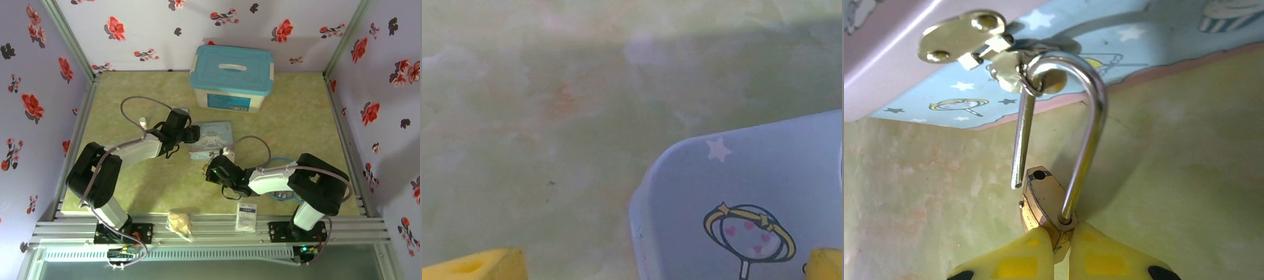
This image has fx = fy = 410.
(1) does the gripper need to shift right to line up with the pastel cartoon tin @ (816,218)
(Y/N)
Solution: Y
